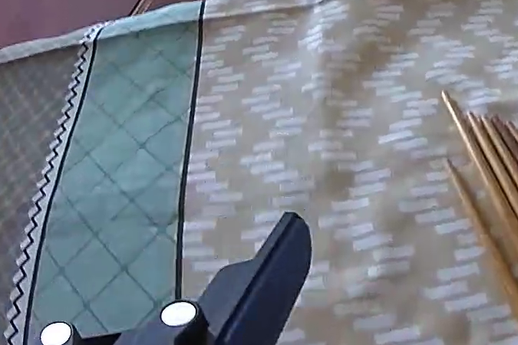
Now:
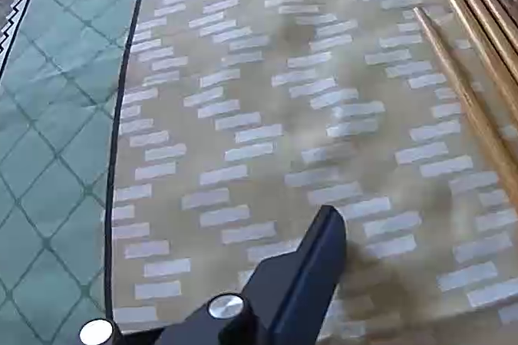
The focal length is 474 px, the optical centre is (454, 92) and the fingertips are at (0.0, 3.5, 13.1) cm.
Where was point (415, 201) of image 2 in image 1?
[440, 330]
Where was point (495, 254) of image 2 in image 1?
out of view
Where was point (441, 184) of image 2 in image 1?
[461, 316]
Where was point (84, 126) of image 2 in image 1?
[148, 246]
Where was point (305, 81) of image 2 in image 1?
[347, 224]
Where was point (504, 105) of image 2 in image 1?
[515, 251]
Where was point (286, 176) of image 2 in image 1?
[335, 306]
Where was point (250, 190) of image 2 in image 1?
[305, 317]
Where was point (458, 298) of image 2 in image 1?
out of view
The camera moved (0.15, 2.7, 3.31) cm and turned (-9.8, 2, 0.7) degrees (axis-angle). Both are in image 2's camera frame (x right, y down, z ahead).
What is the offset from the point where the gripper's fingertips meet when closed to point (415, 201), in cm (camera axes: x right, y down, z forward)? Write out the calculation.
Match in image 1: (440, 330)
Lens distortion: too large to triangulate
Estimated depth ≈ 13.5 cm
Right of the camera = (x - centre x) * depth / focal length = (415 - 454) * 13.5 / 474 = -1.1 cm
Down from the camera = (y - centre y) * depth / focal length = (201 - 92) * 13.5 / 474 = 3.1 cm
Offset = (right, down, depth) - fingertips = (-1.1, 3.1, 13.5) - (0.0, 3.5, 13.1) = (-1.1, -0.4, 0.4) cm
Between the fingers? maybe
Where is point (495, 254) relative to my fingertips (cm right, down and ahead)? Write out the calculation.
Match in image 1: out of view, so can't triangulate
Estimated depth ≈ 12.6 cm
Right of the camera ≈ 1.1 cm
Down from the camera ≈ 4.5 cm
Offset = (right, down, depth) - fingertips = (1.1, 4.5, 12.6) - (0.0, 3.5, 13.1) = (1.1, 1.0, -0.5) cm
Between the fingers? yes
